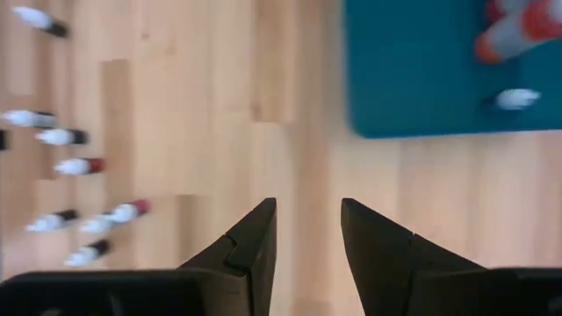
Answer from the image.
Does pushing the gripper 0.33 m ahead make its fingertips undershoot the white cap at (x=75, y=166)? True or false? false
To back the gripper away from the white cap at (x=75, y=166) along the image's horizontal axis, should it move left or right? right
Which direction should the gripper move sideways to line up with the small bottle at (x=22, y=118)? left
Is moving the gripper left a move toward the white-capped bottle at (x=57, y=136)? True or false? true
